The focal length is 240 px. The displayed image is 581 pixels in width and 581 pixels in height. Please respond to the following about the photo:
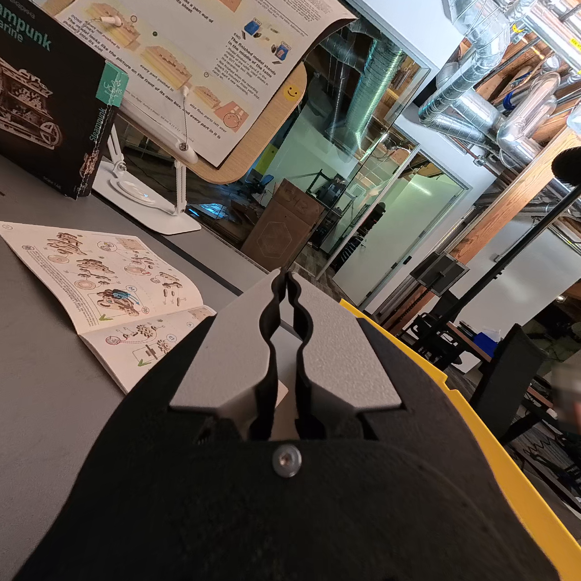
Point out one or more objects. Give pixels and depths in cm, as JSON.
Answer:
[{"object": "yellow bin", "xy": [503, 471], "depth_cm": 25.1}, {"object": "tabletop", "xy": [37, 393], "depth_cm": 14.8}]

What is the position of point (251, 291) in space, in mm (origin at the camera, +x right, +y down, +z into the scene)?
(-18, 0, 111)

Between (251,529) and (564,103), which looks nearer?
(251,529)

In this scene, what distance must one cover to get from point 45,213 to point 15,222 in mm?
41

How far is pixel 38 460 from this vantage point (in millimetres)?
127

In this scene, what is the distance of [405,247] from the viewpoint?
13.055 feet

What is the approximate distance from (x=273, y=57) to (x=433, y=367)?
1.731ft

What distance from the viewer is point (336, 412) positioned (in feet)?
0.220

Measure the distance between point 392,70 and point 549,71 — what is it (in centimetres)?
163.4

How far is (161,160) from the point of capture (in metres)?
3.966

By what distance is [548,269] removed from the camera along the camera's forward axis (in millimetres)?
4244

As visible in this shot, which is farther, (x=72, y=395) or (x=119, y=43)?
(x=119, y=43)

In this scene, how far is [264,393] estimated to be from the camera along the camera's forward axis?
0.072 meters

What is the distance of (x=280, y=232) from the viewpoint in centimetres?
275.3

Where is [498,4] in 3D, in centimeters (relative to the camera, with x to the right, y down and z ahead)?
(164.9, -226.7, 193.5)

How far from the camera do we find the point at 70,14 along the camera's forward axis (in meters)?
0.331

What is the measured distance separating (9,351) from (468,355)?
20.321 ft

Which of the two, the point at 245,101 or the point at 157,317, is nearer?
the point at 157,317
